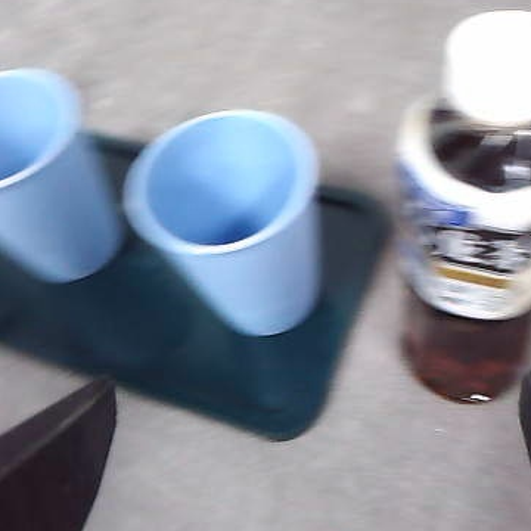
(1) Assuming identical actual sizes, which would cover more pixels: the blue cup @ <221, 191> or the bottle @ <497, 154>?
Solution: the bottle
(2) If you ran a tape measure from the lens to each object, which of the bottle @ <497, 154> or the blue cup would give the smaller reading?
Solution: the bottle
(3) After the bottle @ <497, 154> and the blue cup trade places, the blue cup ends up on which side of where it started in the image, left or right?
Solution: right
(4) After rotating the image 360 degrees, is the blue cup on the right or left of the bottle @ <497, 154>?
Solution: left
